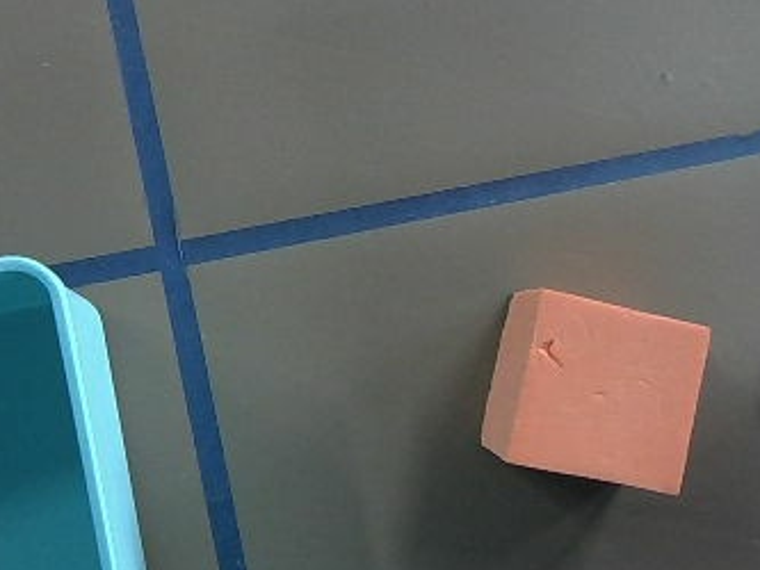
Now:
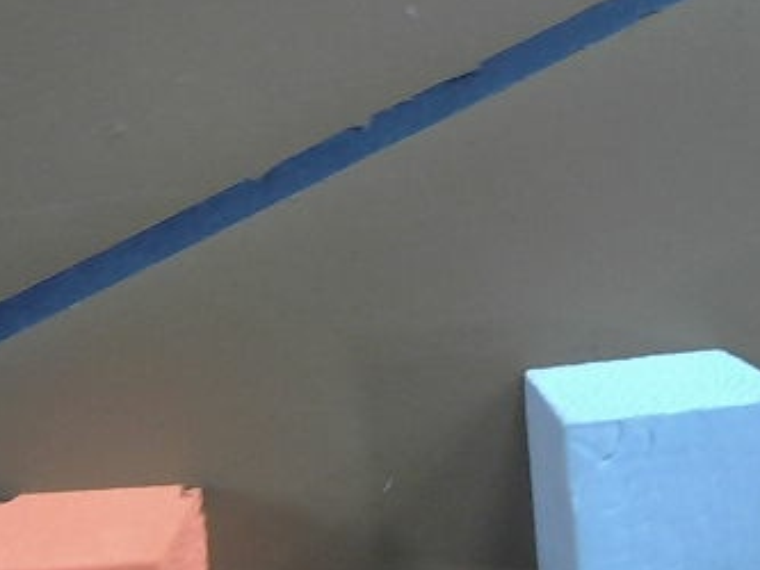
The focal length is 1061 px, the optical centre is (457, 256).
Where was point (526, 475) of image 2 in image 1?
out of view
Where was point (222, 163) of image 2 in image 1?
[726, 118]
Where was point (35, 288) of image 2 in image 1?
[589, 164]
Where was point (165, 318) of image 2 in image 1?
[665, 208]
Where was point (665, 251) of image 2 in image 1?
out of view
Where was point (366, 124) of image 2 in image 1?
out of view
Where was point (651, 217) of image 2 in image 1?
out of view
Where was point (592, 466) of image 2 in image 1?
out of view
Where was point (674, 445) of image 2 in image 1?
out of view
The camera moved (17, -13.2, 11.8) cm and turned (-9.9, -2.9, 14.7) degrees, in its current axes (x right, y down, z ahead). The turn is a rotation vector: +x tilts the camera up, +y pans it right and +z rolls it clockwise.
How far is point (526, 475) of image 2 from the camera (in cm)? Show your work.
Match in image 1: out of view, so can't triangulate
Depth ≈ 31.2 cm
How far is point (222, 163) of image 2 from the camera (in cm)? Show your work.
Match in image 1: (726, 118)
Lens distortion: small
Corrected for the turn = (726, 118) rotated by (9.9, 2.9, -14.7) degrees = (726, -152)
Parallax in x = 726 - 222 = 504 px
Pixels from centre = 726 - 457 = 269 px
Depth = (focal length × move right - pixels from centre × move ahead) / parallax = (1061 × 17 - 269 × 11.8) / 504 = (18037 - 3174.2) / 504 = 14862.8 / 504 = 29.5 cm
